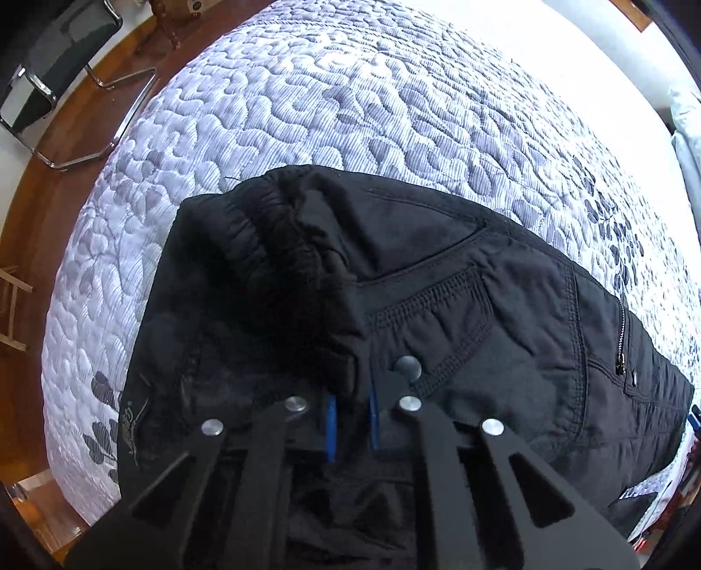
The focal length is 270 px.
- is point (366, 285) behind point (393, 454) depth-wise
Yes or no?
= yes
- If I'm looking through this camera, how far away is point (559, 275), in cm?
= 14.5
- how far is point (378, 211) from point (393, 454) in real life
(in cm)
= 11.1
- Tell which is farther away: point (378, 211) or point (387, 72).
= point (387, 72)
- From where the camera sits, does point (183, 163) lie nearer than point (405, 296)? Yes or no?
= no
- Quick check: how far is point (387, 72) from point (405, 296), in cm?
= 21.0
